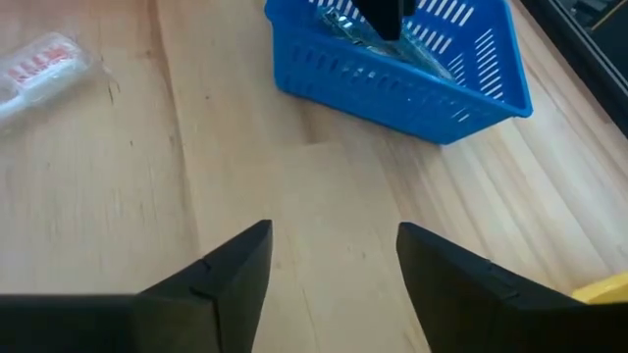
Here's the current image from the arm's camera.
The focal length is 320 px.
Now determine: point (602, 133) or point (301, 140), which is farther from the camera?
Answer:
Point (602, 133).
What's the depth to point (600, 268)?
Answer:
Approx. 213 millimeters.
Find which of point (166, 224) and point (21, 27) lies farther from the camera.
Answer:
Point (21, 27).
Depth of point (204, 64) from the viewer?
Answer:
Approx. 196 millimeters.
Tell me the distance from the camera to point (242, 99).
Answer:
Approx. 192 millimeters.
need distance point (602, 133) to point (204, 64)
Answer:
Approx. 345 millimeters.
What's the length of the vector from point (301, 140) to point (166, 224)?
Answer:
Approx. 87 millimeters.
